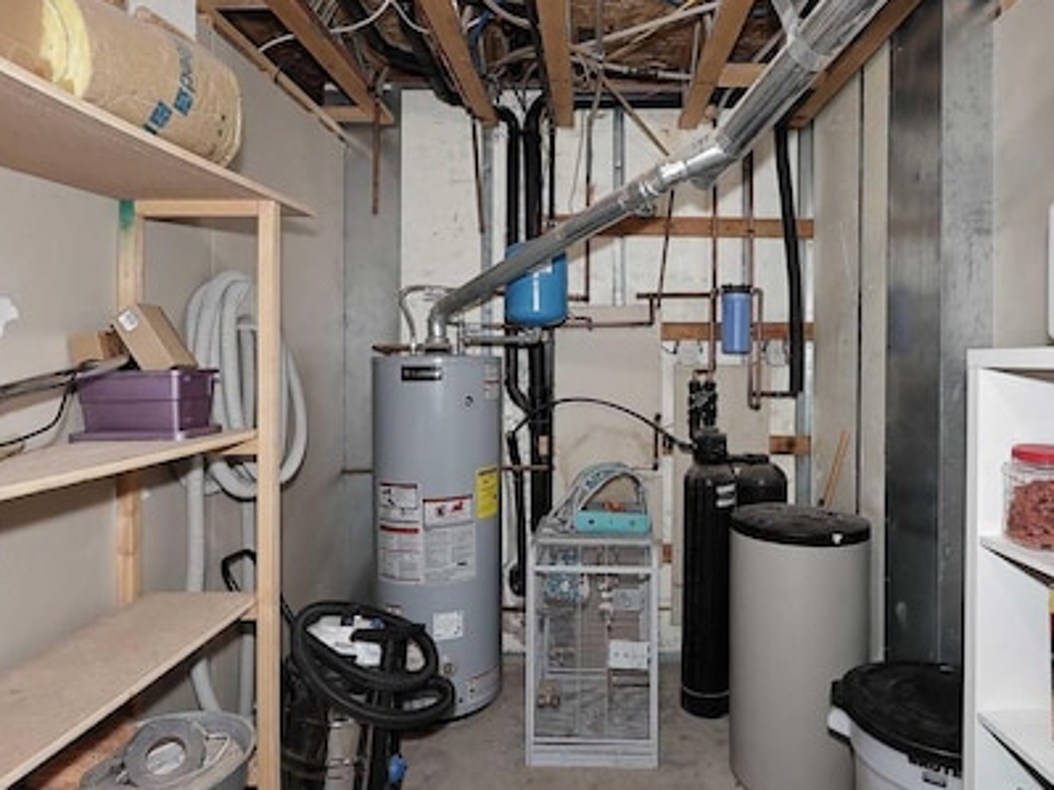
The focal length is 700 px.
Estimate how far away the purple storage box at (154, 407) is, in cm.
150.1
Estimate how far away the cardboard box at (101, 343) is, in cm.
158.4
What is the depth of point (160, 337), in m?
1.59
